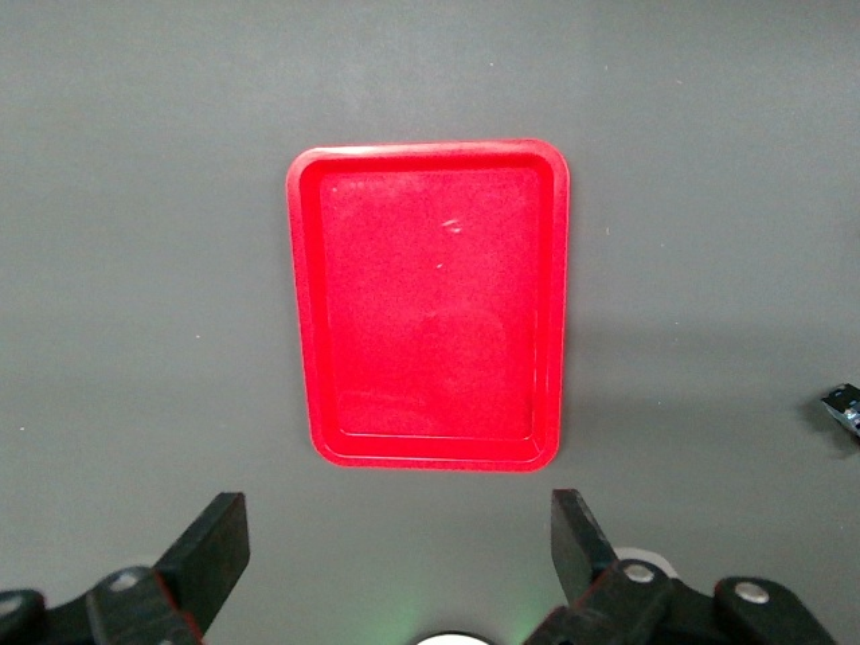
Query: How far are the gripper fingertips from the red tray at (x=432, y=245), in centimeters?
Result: 38.5 centimeters
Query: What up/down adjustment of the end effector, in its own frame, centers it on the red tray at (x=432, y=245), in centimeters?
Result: up by 11.3 centimeters
